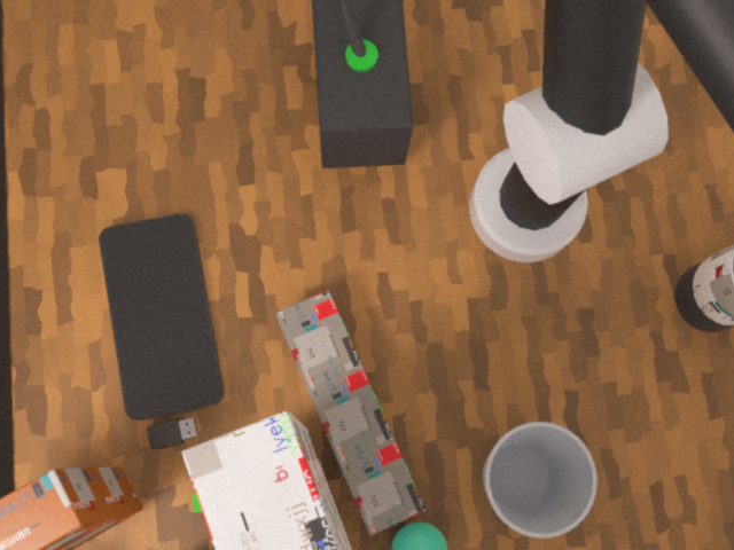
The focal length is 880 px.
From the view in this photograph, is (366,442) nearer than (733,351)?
Yes

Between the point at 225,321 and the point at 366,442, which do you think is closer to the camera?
the point at 366,442

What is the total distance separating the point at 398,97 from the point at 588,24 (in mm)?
232

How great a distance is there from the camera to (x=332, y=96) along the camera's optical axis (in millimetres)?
672

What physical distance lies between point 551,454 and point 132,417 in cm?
33.0

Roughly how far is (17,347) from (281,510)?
382mm

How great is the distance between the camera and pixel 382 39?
684mm

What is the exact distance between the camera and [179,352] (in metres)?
0.71

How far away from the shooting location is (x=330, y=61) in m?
0.68

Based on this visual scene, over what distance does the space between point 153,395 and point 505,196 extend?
320 millimetres

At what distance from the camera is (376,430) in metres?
0.68

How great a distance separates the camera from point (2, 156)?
1240mm

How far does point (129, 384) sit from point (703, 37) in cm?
50.4

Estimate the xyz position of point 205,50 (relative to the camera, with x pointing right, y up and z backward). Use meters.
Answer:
(-0.140, 0.195, -0.775)

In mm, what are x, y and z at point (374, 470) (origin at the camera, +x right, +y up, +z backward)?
(6, -148, -668)

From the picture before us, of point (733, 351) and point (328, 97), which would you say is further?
point (733, 351)

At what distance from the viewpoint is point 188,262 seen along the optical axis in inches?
28.66

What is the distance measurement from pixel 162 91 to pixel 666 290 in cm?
46.6

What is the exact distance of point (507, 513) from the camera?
65.8 cm

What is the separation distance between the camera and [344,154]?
72.2 cm

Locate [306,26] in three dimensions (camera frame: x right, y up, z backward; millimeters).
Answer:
(-53, 219, -783)
